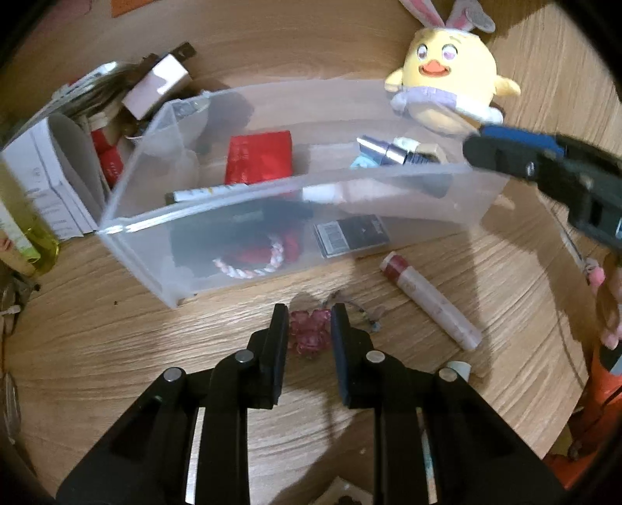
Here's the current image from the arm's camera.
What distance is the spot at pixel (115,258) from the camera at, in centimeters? 15.3
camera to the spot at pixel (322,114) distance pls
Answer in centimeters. 21.4
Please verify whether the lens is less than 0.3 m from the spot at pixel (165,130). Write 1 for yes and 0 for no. 1
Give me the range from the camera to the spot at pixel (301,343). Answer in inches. 4.7
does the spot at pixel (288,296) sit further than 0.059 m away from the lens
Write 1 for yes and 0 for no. 1
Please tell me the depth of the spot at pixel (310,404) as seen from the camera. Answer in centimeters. 10.6
